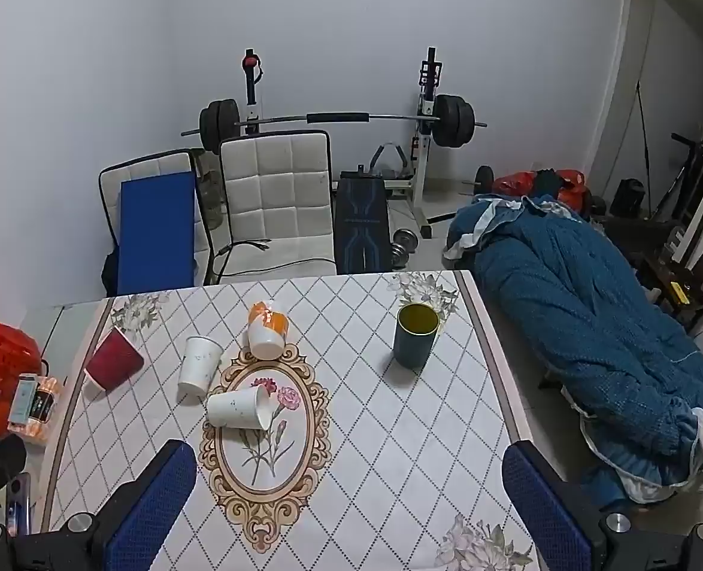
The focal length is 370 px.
Prompt: From the camera, how far is pixel <241, 459>? Round it.
Response: 0.5 metres.

Prompt: How far would I have to move to get from pixel <490, 206> to pixel <241, 459> in a straight line? Round it.
Response: 1.6 metres.

Prompt: What is the depth value of pixel <369, 125>? Round it.
Response: 2.2 metres.

Prompt: Please report the distance between the lens and pixel <527, 153>. Round it.
Response: 2.4 metres.

